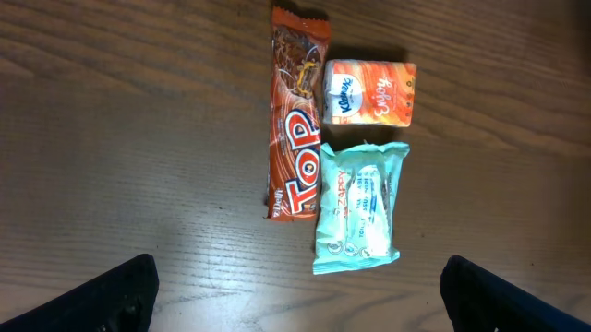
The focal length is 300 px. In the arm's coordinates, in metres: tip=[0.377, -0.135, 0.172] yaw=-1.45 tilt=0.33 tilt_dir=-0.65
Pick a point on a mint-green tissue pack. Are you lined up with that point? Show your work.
Mint-green tissue pack: pixel (360, 170)
Spot straight below the gripper: (248, 160)
Offset right in the image ≈ 0.091 m
Offset up in the image ≈ -0.004 m
Image right, in the arm's axes = (cos(yaw), sin(yaw)) = (cos(-1.45), sin(-1.45)) = (0.121, -0.993)
Image up, in the arm's axes = (-sin(yaw), cos(yaw)) = (0.993, 0.121)
Move = offset right * image right + offset up * image up = 0.091 * (0.121, -0.993) + (-0.004) * (0.993, 0.121) = (0.007, -0.091) m
Target = tip + move = (0.377, -0.135) + (0.007, -0.091) = (0.384, -0.226) m
Length of the move = sqrt(0.007^2 + (-0.091)^2) = 0.091 m
Lined up (within 0.02 m)? 0.091 >= 0.02, so no
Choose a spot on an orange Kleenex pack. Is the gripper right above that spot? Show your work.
Orange Kleenex pack: pixel (367, 86)
Spot straight below the gripper: (248, 160)
Offset right in the image ≈ 0.095 m
Offset up in the image ≈ 0.065 m
Image right, in the arm's axes = (cos(yaw), sin(yaw)) = (cos(-1.45), sin(-1.45)) = (0.121, -0.993)
Image up, in the arm's axes = (-sin(yaw), cos(yaw)) = (0.993, 0.121)
Move = offset right * image right + offset up * image up = 0.095 * (0.121, -0.993) + 0.065 * (0.993, 0.121) = (0.076, -0.086) m
Target = tip + move = (0.377, -0.135) + (0.076, -0.086) = (0.453, -0.221) m
Length of the move = sqrt(0.076^2 + (-0.086)^2) = 0.115 m
Lined up (within 0.02 m)? 0.115 >= 0.02, so no
